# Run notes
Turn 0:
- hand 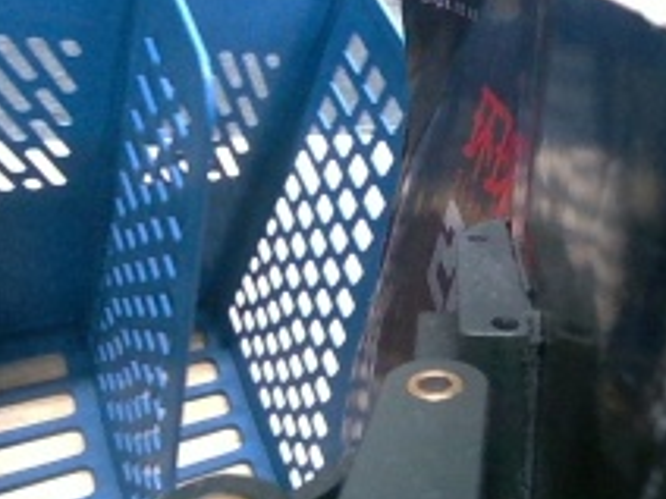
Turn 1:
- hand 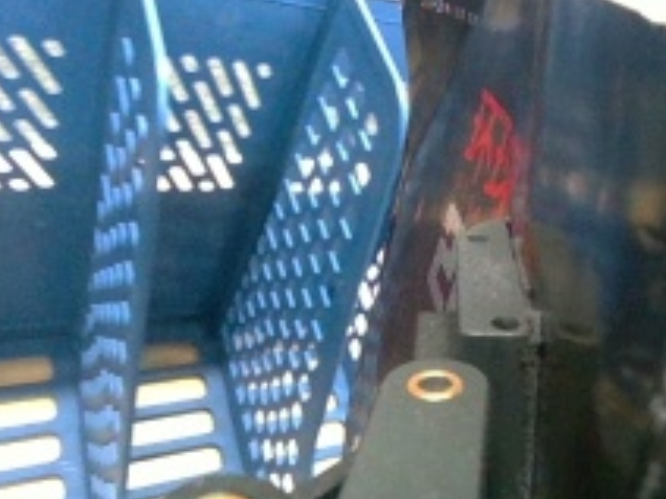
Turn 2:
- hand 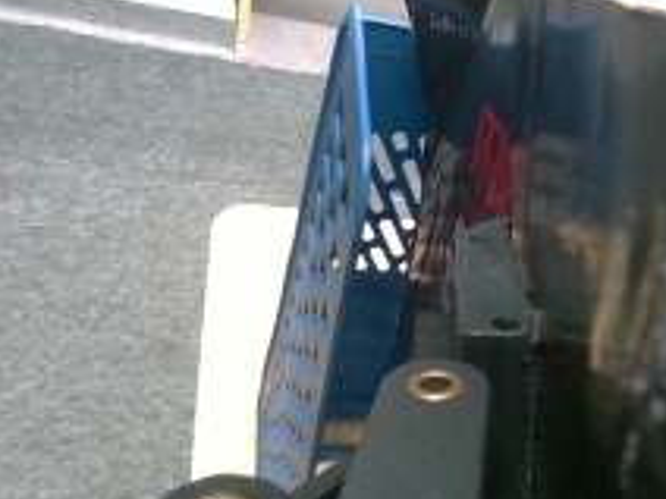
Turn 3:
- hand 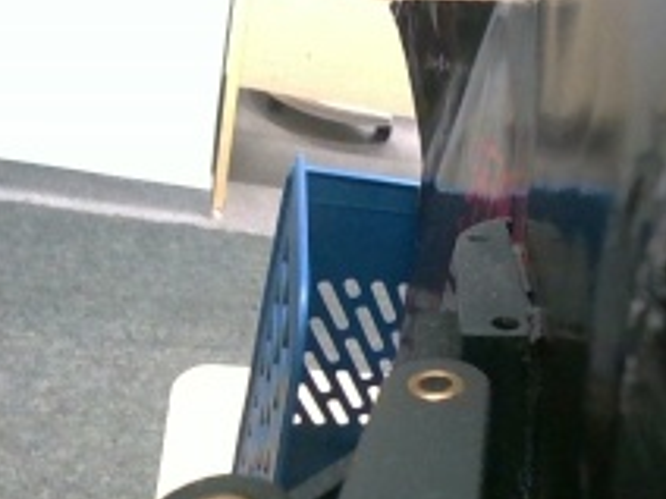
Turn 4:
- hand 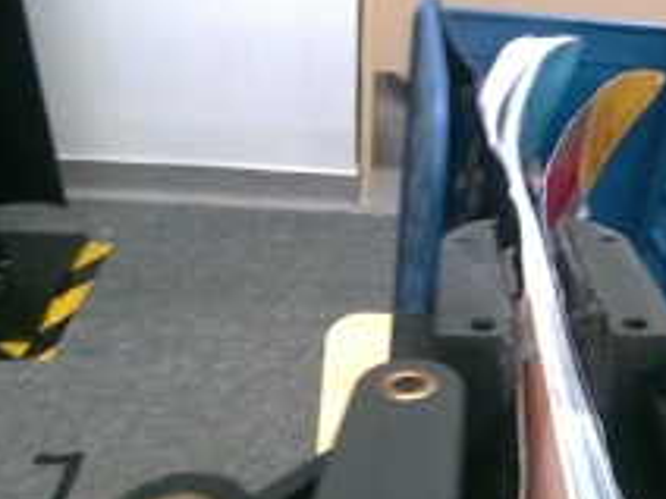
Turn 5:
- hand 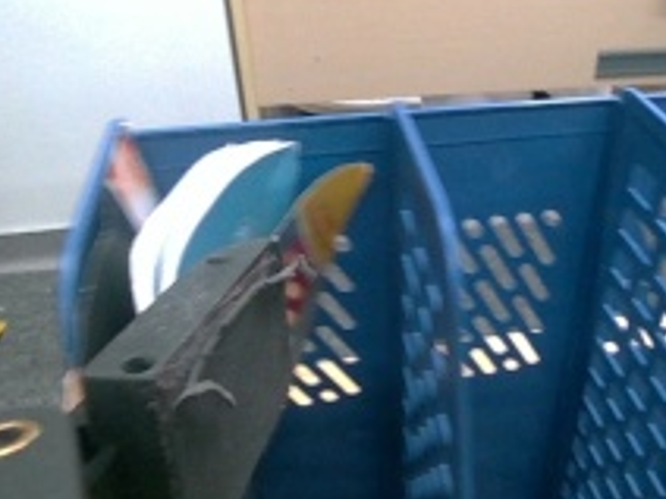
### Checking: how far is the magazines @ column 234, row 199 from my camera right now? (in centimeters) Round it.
about 20 cm

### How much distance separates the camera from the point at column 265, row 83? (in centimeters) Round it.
about 153 cm

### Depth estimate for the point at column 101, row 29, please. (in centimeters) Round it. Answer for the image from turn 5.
about 140 cm

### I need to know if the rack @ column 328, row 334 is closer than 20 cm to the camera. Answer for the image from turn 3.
nope

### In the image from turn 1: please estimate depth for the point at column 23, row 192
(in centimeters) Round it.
about 34 cm

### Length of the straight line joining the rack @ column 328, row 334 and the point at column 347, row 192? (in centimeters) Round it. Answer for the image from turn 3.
about 7 cm

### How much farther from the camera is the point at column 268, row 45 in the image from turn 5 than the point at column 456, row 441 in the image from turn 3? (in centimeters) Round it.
141 cm

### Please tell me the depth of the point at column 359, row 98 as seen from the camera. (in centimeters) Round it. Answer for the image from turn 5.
about 157 cm

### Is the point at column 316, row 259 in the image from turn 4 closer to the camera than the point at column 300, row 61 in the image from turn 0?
nope

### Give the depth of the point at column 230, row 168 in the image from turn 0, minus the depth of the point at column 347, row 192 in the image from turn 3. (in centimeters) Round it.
13 cm

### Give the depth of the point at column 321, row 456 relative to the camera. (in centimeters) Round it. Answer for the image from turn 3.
about 33 cm

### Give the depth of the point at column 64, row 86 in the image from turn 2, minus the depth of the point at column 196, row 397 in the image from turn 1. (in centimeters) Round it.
102 cm

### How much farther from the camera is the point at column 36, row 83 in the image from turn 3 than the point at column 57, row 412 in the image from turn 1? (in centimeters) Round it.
109 cm

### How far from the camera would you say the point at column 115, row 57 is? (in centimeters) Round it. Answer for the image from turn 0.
about 29 cm

